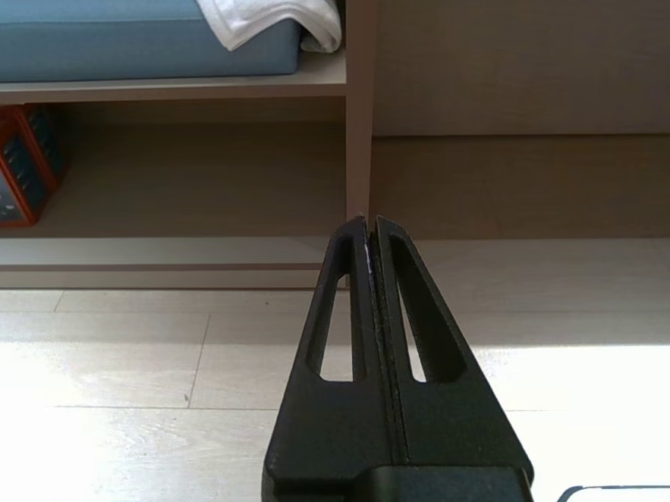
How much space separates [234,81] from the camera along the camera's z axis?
67.6 centimetres

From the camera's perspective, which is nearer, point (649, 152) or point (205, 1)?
point (205, 1)

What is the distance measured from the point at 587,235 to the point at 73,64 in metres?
0.998

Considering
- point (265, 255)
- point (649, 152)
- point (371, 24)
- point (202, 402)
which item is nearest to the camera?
point (371, 24)

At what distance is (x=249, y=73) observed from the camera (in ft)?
2.218

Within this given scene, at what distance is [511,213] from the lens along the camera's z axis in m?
1.100

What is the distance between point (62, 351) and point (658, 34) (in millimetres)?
1411

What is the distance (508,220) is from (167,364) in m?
0.760

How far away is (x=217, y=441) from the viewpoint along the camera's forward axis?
0.754 metres

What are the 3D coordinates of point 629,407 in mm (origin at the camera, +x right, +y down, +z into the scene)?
(467, 248, 781)

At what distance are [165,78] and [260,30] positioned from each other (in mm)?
156

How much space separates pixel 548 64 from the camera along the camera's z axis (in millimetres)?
1167

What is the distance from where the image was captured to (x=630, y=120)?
1262 millimetres

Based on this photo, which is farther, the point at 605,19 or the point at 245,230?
the point at 605,19

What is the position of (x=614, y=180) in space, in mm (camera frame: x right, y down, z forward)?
(662, -166, 1168)

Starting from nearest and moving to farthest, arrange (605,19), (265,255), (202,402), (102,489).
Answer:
(102,489) → (202,402) → (265,255) → (605,19)

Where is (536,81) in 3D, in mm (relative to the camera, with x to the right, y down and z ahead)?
(490, -411, 1197)

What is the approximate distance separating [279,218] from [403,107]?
0.487 m

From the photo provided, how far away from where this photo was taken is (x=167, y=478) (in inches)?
28.15

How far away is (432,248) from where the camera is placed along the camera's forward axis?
1.029m

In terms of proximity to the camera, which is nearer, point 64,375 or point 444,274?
point 64,375

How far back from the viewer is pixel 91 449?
747 millimetres

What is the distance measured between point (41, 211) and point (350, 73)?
29.34 inches
